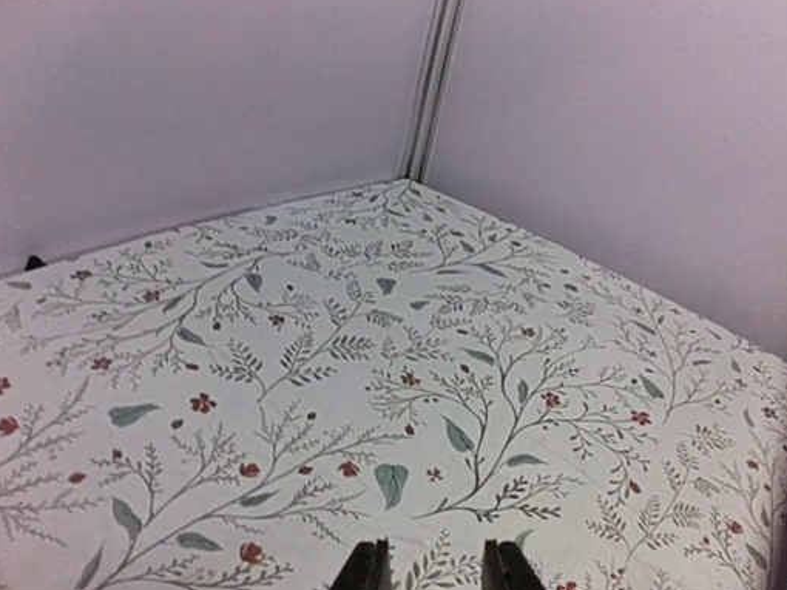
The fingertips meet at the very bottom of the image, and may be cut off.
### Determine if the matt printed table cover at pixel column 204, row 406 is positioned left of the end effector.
yes

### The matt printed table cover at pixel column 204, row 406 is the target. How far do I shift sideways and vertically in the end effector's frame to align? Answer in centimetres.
Shift 14.2 centimetres left and 10.2 centimetres down.

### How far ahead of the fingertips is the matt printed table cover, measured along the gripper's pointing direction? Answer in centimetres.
Around 17.5 centimetres to go.

